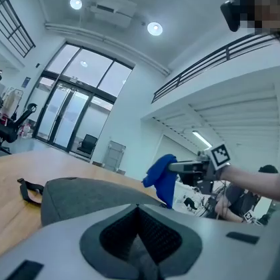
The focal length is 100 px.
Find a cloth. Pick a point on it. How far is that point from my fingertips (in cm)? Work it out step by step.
Where the fingertips would meet: at (142, 199), depth ~ 11.0 cm
Cloth: at (160, 176), depth ~ 31.7 cm
Ahead = object depth - fingertip depth = 31.7 - 11.0 = 20.7 cm
Right of the fingertips ~ 7.4 cm
Down from the fingertips ~ 2.3 cm
Straight-line distance = sqrt(ahead**2 + right**2 + down**2) = sqrt(20.7**2 + 7.4**2 + 2.3**2) = 22.1 cm
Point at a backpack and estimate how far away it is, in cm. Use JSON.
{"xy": [88, 194], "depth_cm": 18.2}
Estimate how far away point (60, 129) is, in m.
3.34
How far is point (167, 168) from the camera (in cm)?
31.5
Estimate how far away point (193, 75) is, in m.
1.99
